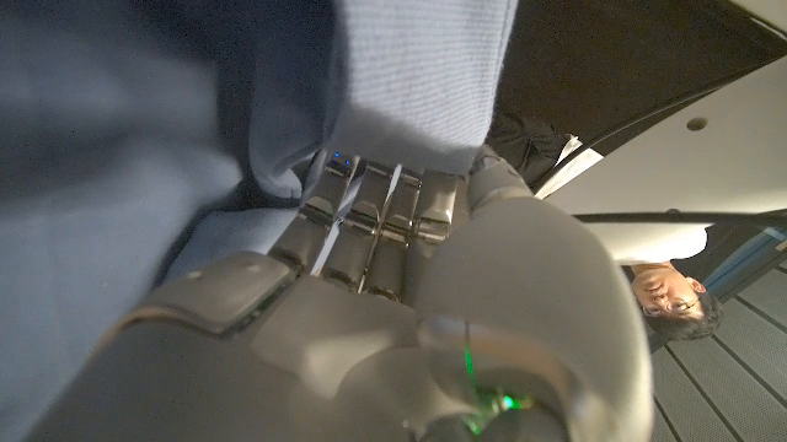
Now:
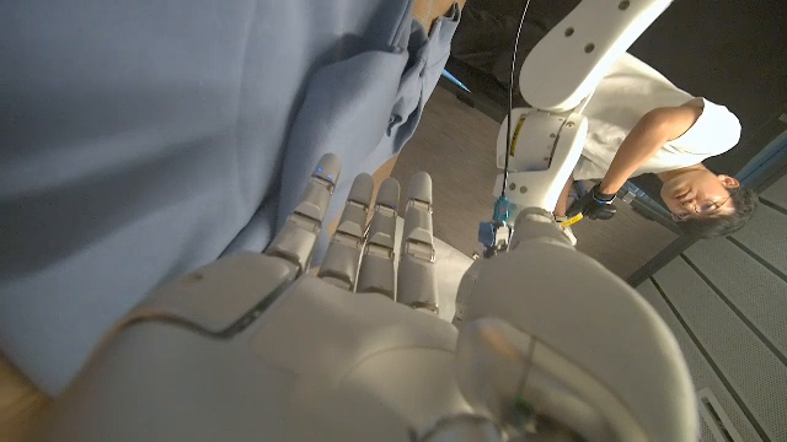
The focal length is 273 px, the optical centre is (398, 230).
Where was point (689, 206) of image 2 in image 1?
[660, 302]
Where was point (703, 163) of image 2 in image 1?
[671, 263]
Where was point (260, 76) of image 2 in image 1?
[81, 235]
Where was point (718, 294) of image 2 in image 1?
[698, 387]
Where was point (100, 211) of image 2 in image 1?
out of view
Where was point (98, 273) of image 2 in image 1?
out of view
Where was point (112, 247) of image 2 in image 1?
out of view
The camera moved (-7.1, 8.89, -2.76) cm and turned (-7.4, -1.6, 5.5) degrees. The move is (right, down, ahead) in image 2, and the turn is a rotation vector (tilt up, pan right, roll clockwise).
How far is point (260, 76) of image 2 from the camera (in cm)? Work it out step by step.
Match in image 1: (81, 235)
Lens distortion: small, but non-square pixels can throw off triangulation
Depth ≈ 17.2 cm
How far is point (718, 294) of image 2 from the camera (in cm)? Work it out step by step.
Match in image 1: (698, 387)
Lens distortion: small, but non-square pixels can throw off triangulation
Depth ≈ 136.8 cm
